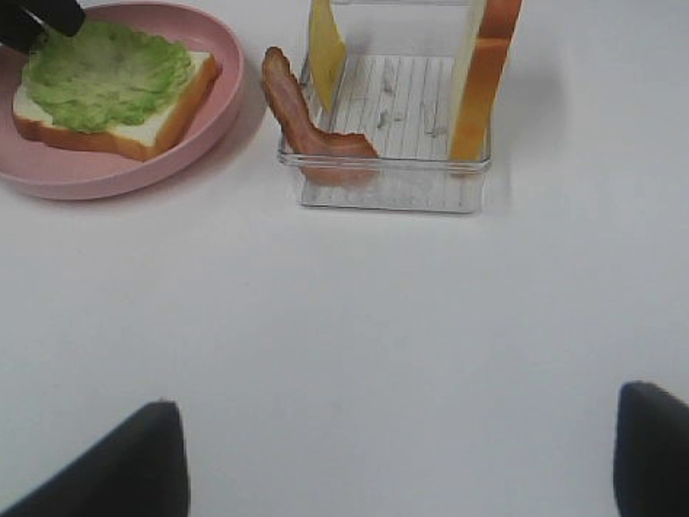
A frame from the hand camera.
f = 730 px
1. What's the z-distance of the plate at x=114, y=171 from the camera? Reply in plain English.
Somewhere near 0.518 metres.
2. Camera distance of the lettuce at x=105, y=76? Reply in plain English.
0.554 metres, roughly.
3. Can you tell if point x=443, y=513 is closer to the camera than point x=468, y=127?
Yes.
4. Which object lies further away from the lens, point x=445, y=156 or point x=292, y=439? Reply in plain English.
Point x=445, y=156 is farther.
